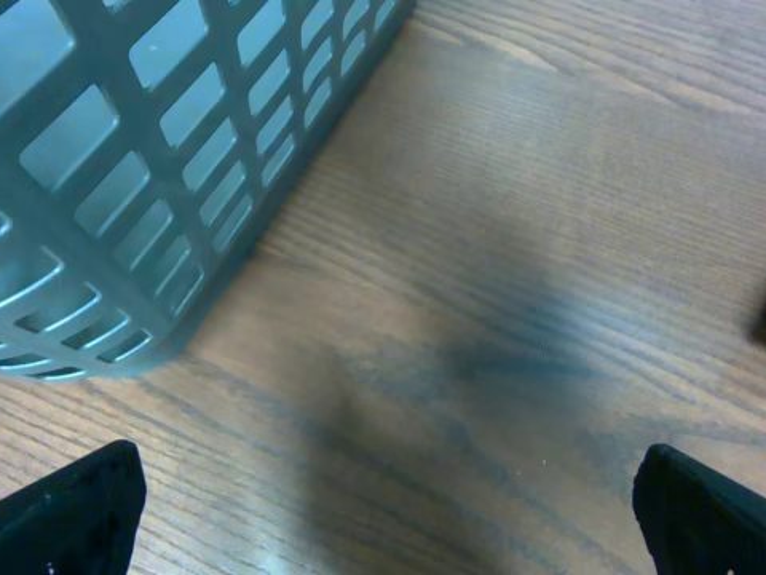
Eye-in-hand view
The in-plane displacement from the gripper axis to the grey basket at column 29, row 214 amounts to 7.6 cm to the left and 3.8 cm up.
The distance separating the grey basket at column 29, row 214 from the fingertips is 9.2 cm.
